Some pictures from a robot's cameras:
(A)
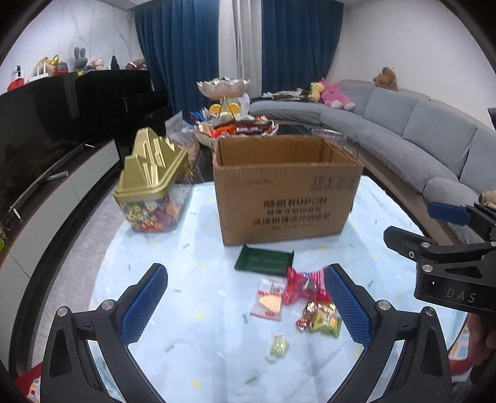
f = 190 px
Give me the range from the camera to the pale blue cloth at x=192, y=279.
~28.0 cm
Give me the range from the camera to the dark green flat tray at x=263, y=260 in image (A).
~29.9 cm
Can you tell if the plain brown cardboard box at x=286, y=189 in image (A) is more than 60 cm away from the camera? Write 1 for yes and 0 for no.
0
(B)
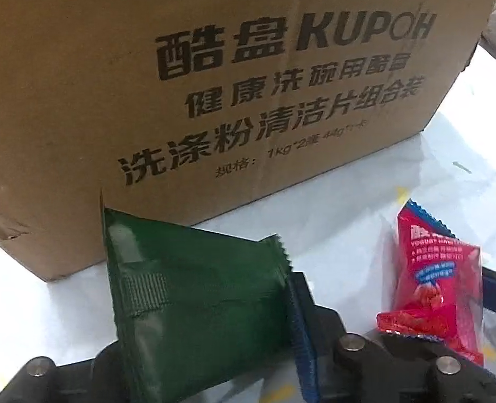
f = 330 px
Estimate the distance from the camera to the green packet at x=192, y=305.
~8.9 cm
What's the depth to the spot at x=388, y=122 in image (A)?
~134.3 cm
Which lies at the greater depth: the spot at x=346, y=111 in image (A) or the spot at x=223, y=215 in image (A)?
the spot at x=346, y=111 in image (A)
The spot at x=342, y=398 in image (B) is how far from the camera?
~6.7 cm
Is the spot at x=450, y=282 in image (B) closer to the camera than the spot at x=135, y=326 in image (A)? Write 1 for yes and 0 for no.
0
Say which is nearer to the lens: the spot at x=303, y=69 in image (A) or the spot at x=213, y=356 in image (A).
the spot at x=213, y=356 in image (A)
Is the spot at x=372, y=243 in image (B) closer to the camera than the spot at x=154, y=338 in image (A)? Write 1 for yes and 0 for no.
1
